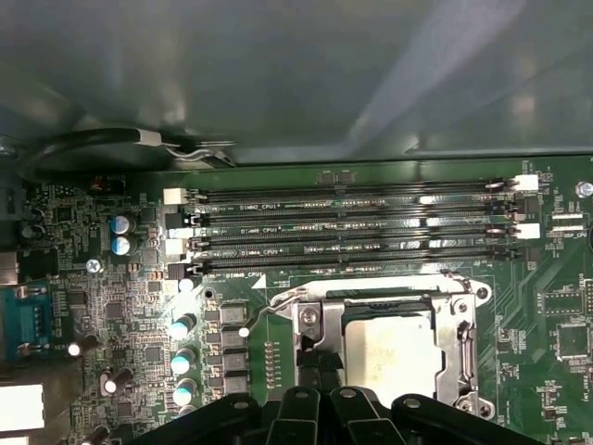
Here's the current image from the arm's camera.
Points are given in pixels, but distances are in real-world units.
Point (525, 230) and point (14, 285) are 210 mm apart.
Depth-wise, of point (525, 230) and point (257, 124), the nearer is point (257, 124).
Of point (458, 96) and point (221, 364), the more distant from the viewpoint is point (221, 364).
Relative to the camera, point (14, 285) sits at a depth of 140 mm.
